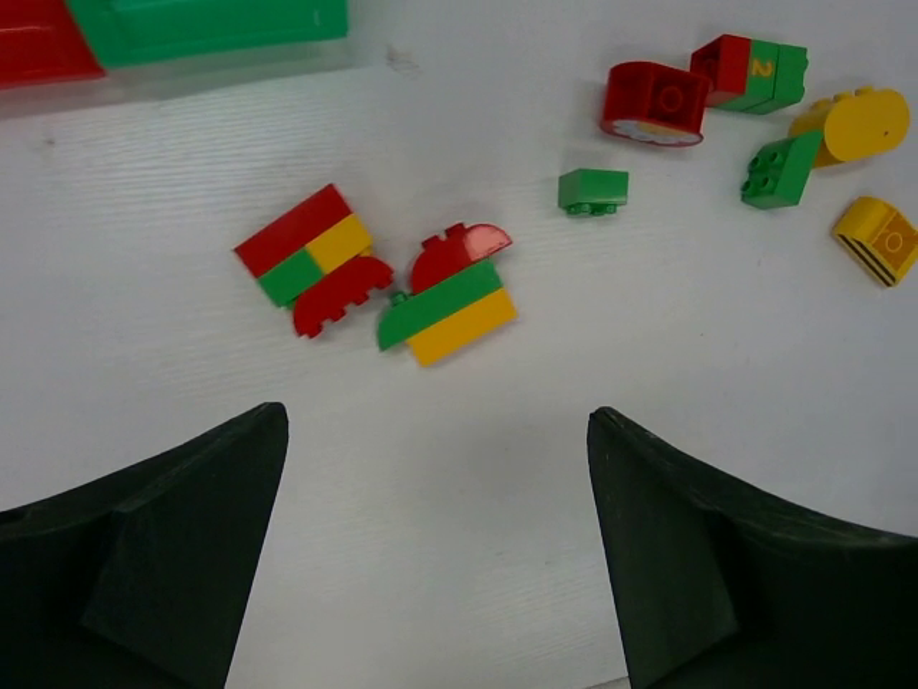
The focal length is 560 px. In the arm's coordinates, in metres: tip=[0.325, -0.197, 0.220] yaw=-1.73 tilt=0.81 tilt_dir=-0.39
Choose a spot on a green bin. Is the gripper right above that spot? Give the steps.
Green bin: pixel (215, 22)
Going straight down, the gripper lands at: (371, 349)
Gap right in the picture ≈ -0.075 m
Gap up in the picture ≈ 0.161 m
Picture right, in the arm's axes = (cos(yaw), sin(yaw)) = (cos(-1.73), sin(-1.73)) = (-0.159, -0.987)
Picture up, in the arm's axes = (-sin(yaw), cos(yaw)) = (0.987, -0.159)
Move = gap right * picture right + gap up * picture up = -0.075 * (-0.159, -0.987) + 0.161 * (0.987, -0.159) = (0.171, 0.048) m
Target = tip + move = (0.325, -0.197) + (0.171, 0.048) = (0.496, -0.149) m
Length of the move = sqrt(0.171^2 + 0.048^2) = 0.178 m
Lined up (within 0.02 m)? 0.178 >= 0.02, so no
